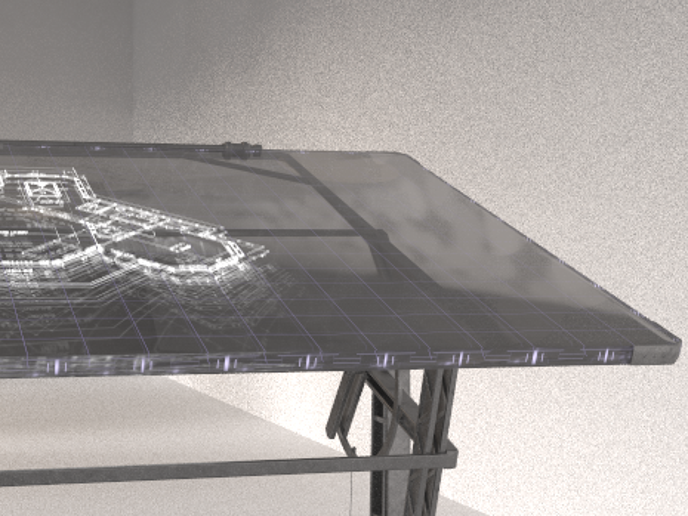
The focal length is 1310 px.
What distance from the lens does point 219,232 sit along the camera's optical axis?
1805 mm

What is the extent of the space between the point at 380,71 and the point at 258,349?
3155 mm

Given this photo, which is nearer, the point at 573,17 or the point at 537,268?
the point at 537,268

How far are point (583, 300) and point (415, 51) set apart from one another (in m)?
2.61

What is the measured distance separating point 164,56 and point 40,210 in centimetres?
600

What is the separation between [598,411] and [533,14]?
1052mm

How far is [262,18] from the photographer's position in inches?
228

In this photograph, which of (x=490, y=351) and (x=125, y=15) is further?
(x=125, y=15)

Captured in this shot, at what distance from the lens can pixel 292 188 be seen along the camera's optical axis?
6.80ft

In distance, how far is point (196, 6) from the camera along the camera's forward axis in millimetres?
6951

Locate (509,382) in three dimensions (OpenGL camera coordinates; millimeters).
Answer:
(444, -337, -3594)

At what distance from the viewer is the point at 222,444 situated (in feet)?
16.3

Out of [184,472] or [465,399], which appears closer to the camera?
[184,472]

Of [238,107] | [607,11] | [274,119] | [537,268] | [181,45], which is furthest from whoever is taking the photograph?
[181,45]

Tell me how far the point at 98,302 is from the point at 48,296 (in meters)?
0.06

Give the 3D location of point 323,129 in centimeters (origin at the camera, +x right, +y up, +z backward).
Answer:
(-8, 49, -503)

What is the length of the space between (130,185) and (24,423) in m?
3.75

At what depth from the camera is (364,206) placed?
6.62 feet

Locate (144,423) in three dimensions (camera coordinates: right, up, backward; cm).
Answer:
(-86, -71, -555)

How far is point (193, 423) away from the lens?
18.3 feet

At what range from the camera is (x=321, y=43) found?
505cm

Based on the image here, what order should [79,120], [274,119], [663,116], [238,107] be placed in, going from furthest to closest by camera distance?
[79,120], [238,107], [274,119], [663,116]

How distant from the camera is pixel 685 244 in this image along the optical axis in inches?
112
